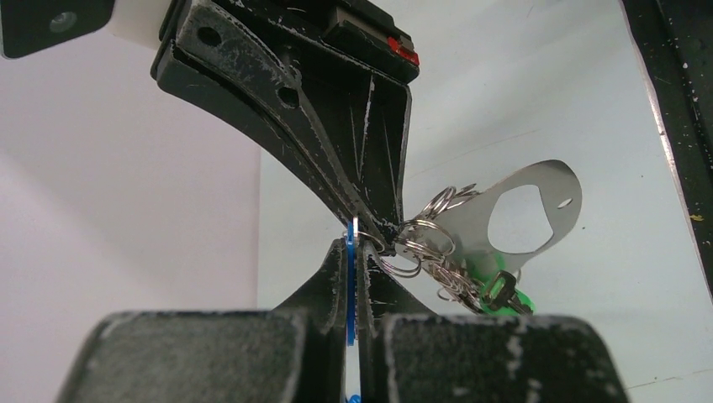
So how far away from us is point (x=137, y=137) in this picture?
roughly 68.6 cm
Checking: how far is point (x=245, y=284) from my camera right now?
roughly 76.4 cm
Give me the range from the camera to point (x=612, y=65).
roughly 35.4 cm
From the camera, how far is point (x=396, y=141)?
roughly 17.4 cm
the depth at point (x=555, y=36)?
roughly 39.9 cm
